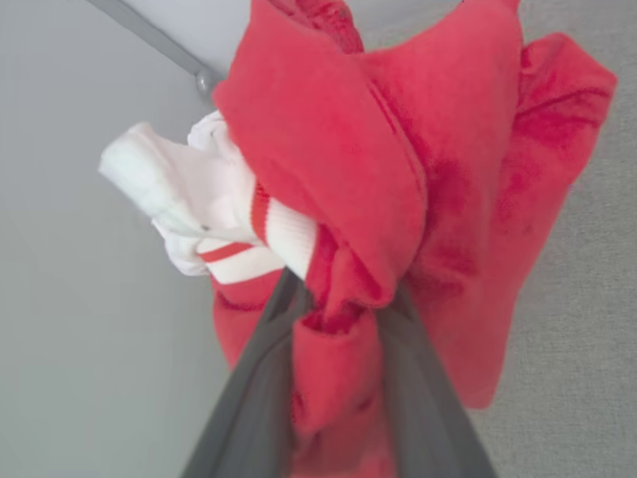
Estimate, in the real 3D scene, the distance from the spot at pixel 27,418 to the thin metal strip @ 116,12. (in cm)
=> 44 centimetres.
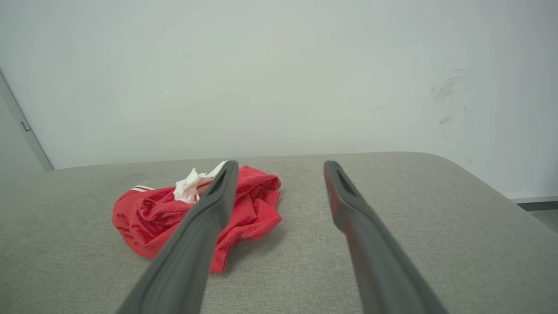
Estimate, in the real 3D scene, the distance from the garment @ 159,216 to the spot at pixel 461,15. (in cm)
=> 78 centimetres.
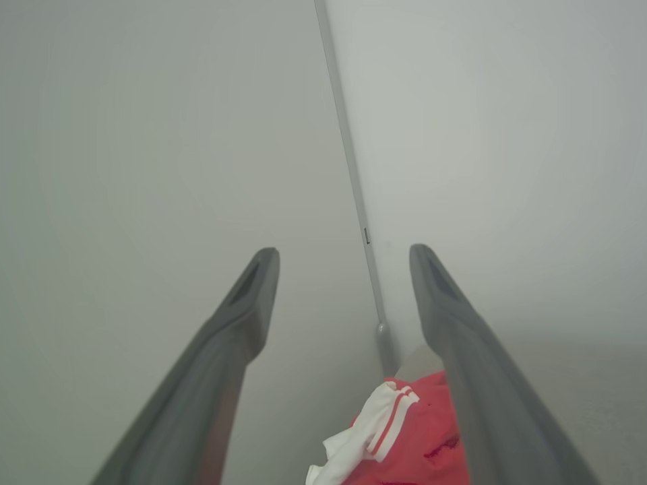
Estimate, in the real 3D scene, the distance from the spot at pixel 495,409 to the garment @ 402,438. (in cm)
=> 23 centimetres.
